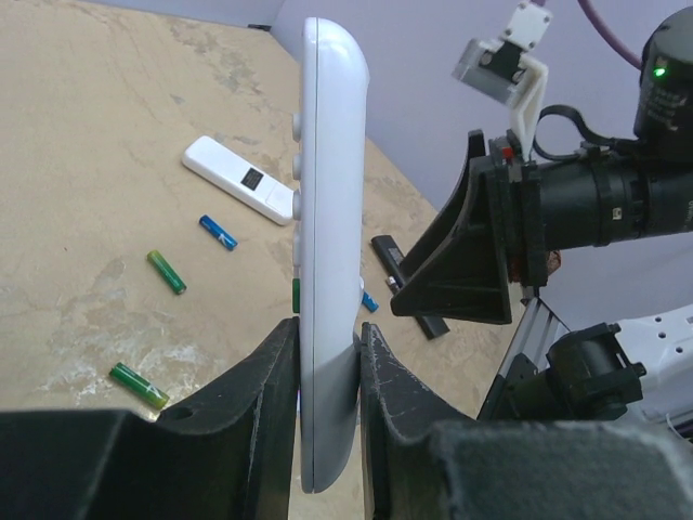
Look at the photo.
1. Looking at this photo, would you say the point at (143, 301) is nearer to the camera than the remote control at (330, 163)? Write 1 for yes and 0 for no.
0
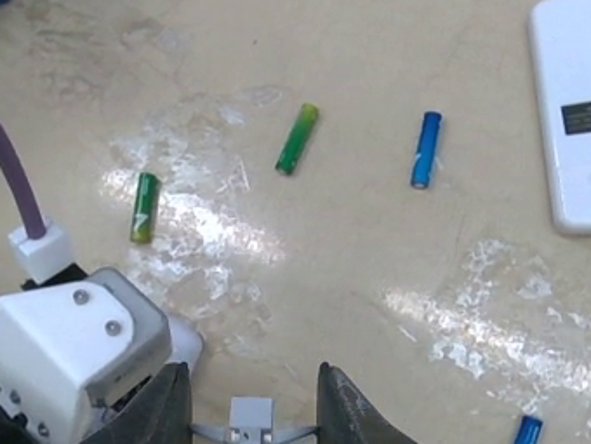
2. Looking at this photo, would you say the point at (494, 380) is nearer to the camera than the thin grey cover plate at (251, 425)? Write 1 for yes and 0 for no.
0
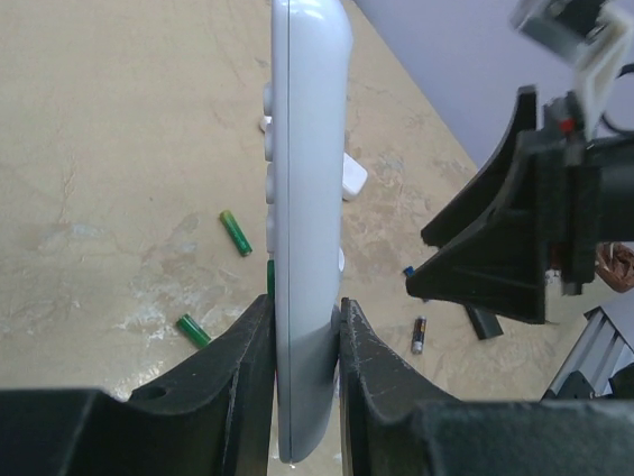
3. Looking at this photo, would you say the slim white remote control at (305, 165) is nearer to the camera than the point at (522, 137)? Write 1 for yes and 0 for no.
1
